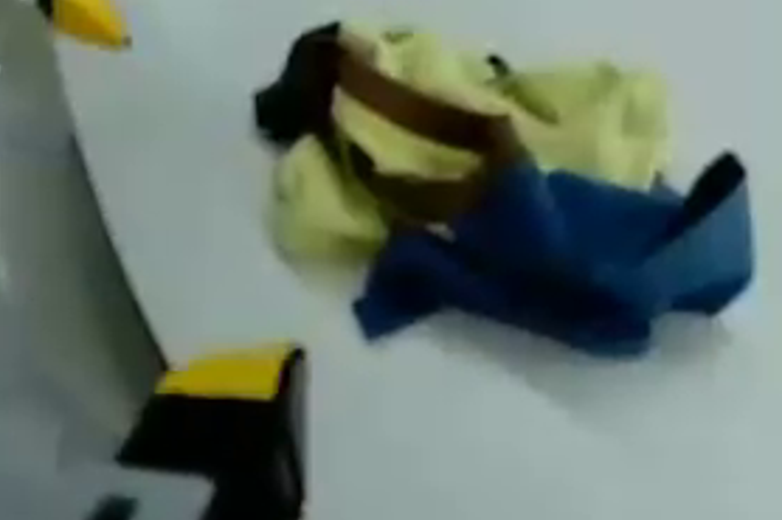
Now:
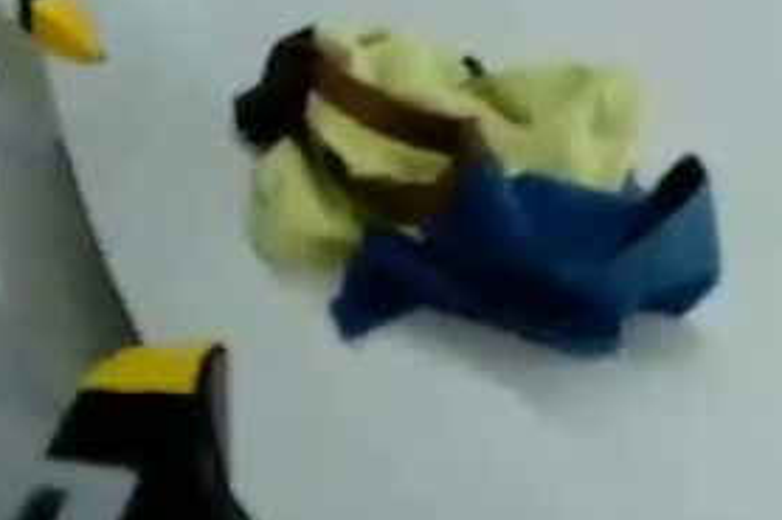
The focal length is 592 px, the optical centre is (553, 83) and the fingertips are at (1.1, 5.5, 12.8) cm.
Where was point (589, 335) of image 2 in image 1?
[618, 337]
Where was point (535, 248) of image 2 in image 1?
[571, 248]
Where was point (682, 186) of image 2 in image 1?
[719, 186]
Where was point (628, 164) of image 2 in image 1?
[657, 163]
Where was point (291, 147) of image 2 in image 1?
[313, 144]
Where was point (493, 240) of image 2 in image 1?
[528, 239]
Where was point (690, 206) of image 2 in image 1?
[727, 205]
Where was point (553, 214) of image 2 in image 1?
[587, 213]
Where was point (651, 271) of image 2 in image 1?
[684, 271]
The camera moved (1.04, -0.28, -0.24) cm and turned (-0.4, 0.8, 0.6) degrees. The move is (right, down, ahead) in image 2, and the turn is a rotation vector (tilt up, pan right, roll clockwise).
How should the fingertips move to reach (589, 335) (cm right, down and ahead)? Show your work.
Match in image 1: (618, 337)
Lens distortion: too large to triangulate
Depth ≈ 23.1 cm
Right of the camera ≈ 1.5 cm
Down from the camera ≈ 10.5 cm
Offset = (right, down, depth) − fingertips = (1.5, 10.5, 23.1) − (1.1, 5.5, 12.8) = (0.4, 5.0, 10.3) cm
Is that point where the fingertips would close? no
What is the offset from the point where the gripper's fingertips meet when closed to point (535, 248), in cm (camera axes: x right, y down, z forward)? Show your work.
Match in image 1: (571, 248)
Lens distortion: small
Corrected for the turn = (571, 248) rotated by (0.4, -0.8, -0.6) degrees = (564, 243)
Shift in x = 564 − 535 = 29 px
Pixels from centre = 564 − 553 = 11 px
Depth = (focal length × move right − pixels from centre × move ahead) ÷ shift = (592 × 1.04 − 11 × (-0.24)) ÷ 29 = (615.68 − (-2.64)) ÷ 29 = 618.32 ÷ 29 = 21.3 cm
Right of the camera ≈ -0.7 cm
Down from the camera ≈ 6.1 cm
Offset = (right, down, depth) − fingertips = (-0.7, 6.1, 21.3) − (1.1, 5.5, 12.8) = (-1.8, 0.6, 8.5) cm
Is that point where the fingertips would close? no
